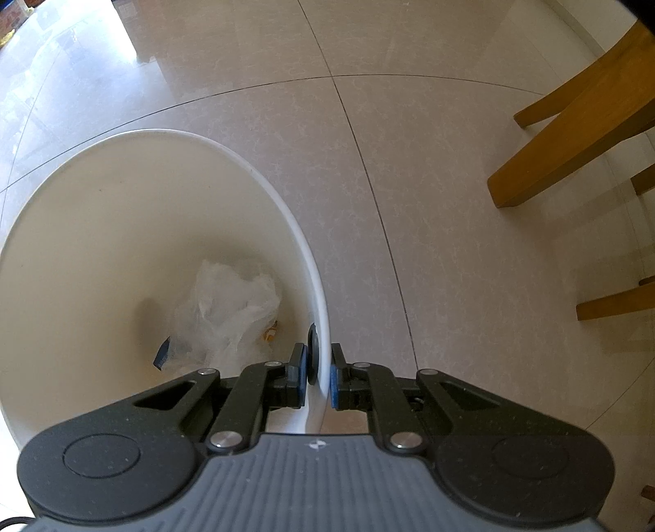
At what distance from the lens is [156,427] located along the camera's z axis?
0.054m

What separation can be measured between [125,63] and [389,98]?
0.575 metres

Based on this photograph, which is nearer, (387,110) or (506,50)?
(387,110)

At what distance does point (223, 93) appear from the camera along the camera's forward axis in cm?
41.7

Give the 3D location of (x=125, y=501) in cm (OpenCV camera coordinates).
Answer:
(-3.4, 3.7, 3.2)

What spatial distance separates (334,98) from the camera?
42.8cm

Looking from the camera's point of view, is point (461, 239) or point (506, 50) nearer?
point (461, 239)

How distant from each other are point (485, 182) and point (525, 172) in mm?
96

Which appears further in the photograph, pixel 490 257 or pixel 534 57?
pixel 534 57

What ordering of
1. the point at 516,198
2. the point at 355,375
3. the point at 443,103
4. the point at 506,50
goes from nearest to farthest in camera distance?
1. the point at 355,375
2. the point at 516,198
3. the point at 443,103
4. the point at 506,50

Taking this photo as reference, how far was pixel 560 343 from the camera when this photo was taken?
1.237 feet

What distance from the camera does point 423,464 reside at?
1.90 inches

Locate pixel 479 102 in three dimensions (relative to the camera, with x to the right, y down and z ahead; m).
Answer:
(0.289, -0.342, 0.464)

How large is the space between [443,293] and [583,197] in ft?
1.418

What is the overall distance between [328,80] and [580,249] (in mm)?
546

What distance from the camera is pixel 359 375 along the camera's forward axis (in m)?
0.093

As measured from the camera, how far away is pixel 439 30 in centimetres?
52.0

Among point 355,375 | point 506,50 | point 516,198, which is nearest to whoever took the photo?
point 355,375

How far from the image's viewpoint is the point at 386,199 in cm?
39.5

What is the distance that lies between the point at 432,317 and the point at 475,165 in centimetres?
26.2

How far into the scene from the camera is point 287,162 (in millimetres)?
394

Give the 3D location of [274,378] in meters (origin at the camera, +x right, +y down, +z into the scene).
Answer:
(-0.018, 0.031, 0.092)

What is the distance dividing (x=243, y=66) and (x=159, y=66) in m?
0.192
